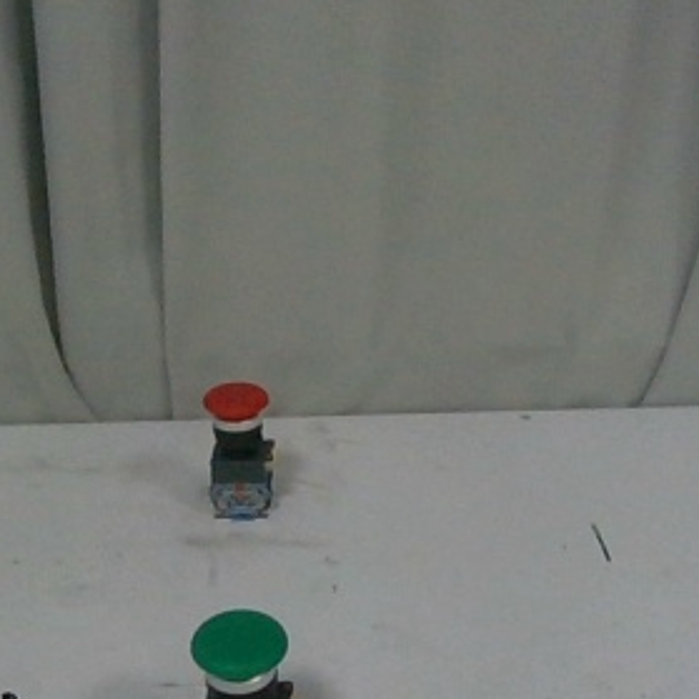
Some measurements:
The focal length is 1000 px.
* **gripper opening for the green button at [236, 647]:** 4 cm
